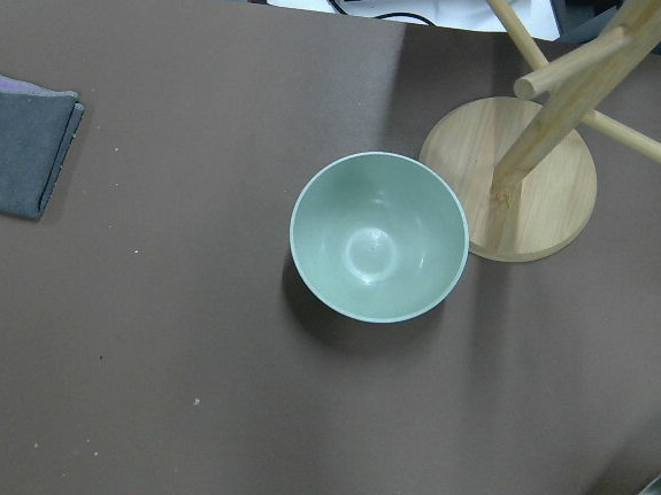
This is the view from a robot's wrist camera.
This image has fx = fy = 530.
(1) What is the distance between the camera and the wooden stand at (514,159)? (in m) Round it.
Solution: about 0.41 m
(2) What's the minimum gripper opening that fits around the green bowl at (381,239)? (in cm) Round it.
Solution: about 13 cm
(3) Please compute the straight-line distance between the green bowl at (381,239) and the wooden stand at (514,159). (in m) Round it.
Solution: about 0.12 m
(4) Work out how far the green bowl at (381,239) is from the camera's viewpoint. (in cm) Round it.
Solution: about 45 cm
